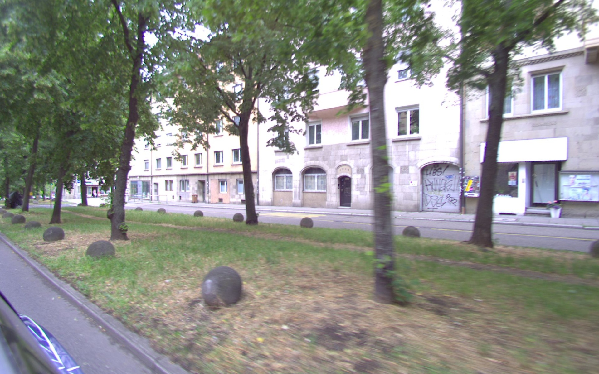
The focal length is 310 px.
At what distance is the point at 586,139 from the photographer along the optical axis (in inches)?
514

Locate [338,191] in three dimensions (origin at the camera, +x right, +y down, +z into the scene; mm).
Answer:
(3035, 372, 21540)

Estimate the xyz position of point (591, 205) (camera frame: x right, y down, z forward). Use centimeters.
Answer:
(1239, 79, 1302)

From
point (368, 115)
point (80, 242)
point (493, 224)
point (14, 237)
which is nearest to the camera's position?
point (368, 115)

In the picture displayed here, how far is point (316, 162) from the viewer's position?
22.5 metres

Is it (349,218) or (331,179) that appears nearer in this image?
(349,218)

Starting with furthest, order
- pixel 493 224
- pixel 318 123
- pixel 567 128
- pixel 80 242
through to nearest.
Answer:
1. pixel 318 123
2. pixel 567 128
3. pixel 493 224
4. pixel 80 242

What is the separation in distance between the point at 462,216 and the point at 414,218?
2303 mm

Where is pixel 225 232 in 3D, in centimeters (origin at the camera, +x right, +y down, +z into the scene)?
(-229, 149, 1032)

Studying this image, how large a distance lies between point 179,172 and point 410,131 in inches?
1039

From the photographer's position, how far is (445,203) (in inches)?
671

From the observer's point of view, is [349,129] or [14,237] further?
[349,129]

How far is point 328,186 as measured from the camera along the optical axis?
2184 centimetres

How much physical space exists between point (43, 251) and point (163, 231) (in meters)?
3.19

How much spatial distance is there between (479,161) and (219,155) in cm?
2446

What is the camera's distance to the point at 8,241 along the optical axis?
9262 mm

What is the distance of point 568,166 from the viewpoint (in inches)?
528

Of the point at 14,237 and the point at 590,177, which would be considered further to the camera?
the point at 590,177

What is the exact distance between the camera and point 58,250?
7.53m

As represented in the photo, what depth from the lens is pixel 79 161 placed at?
11923mm

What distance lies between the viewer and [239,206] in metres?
28.5

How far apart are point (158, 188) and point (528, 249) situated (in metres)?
40.6

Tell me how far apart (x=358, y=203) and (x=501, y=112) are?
29.7 ft
